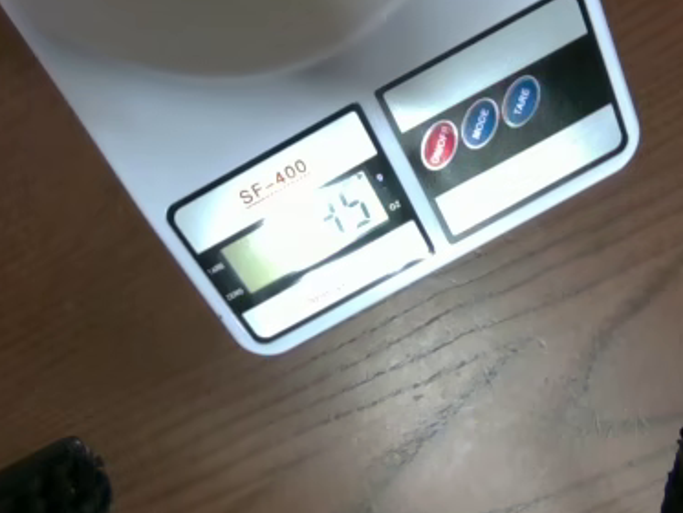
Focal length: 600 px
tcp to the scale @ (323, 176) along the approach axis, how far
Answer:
10.6 cm
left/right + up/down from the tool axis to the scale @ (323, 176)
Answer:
2.0 cm left / 1.7 cm up
